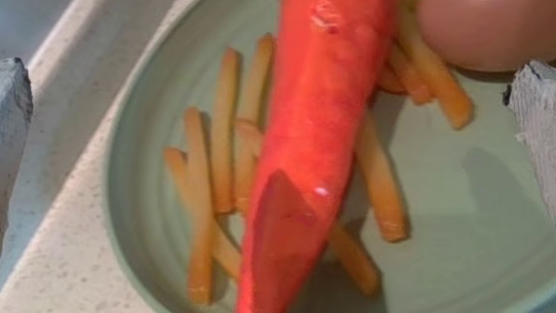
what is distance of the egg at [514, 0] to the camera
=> 199 mm
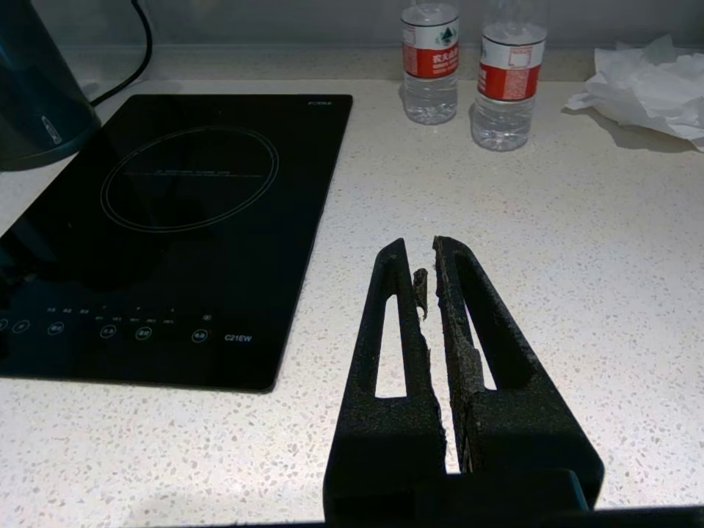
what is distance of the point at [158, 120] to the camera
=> 607 mm
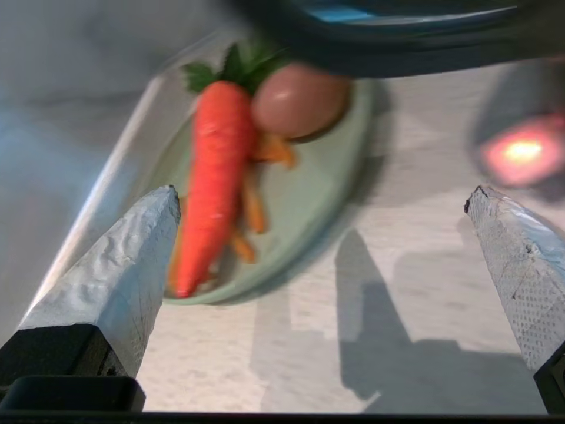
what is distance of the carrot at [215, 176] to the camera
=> 235 mm
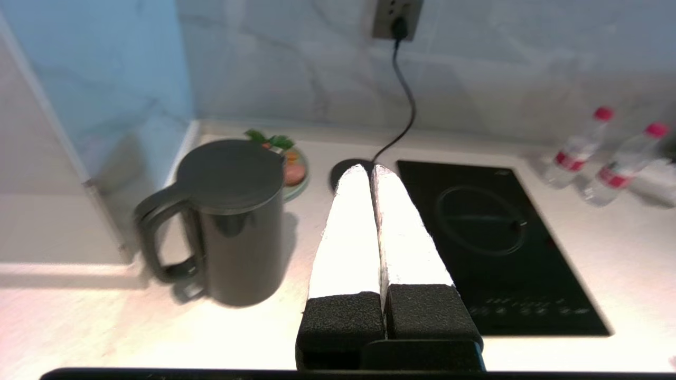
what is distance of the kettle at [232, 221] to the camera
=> 398 mm
